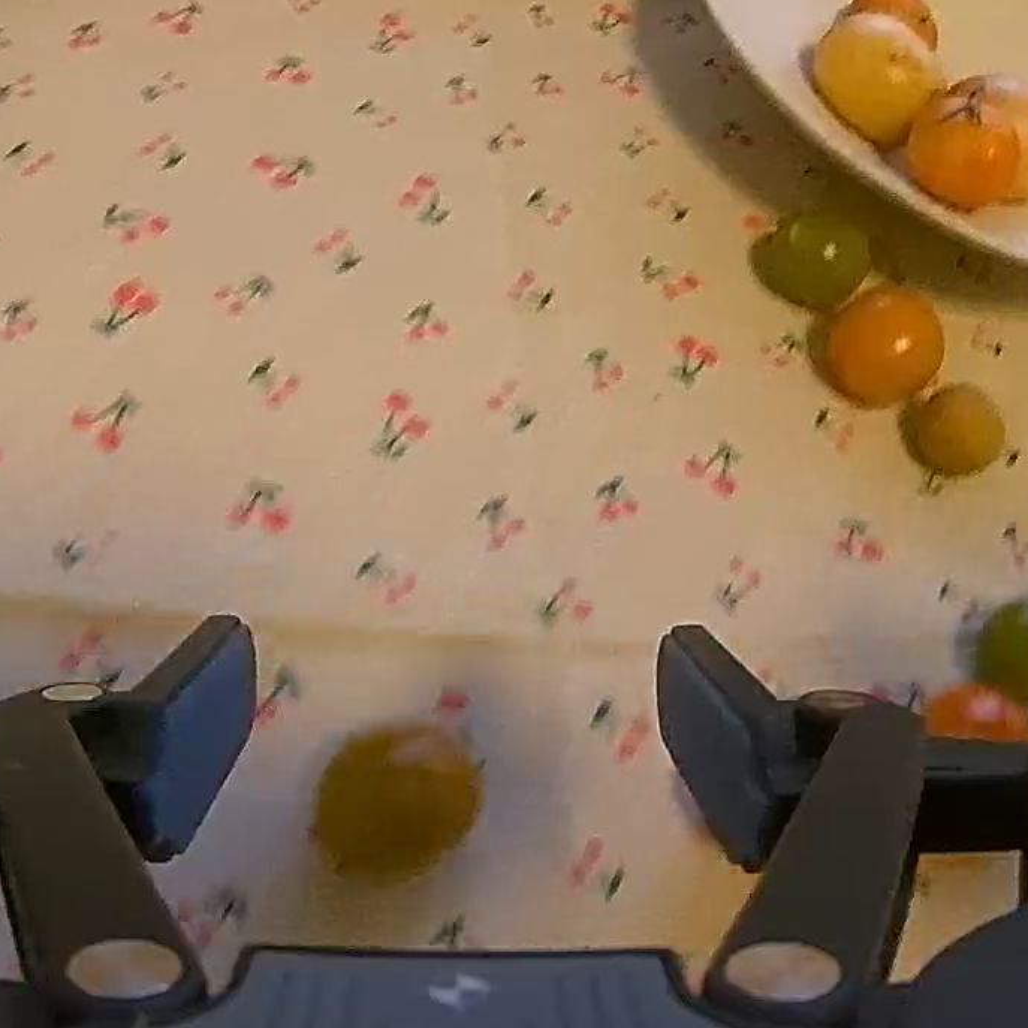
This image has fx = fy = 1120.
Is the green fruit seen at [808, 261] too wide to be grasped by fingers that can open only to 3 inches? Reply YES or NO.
NO
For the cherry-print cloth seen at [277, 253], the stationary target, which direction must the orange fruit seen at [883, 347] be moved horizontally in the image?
left
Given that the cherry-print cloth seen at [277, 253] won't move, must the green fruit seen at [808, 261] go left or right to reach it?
left
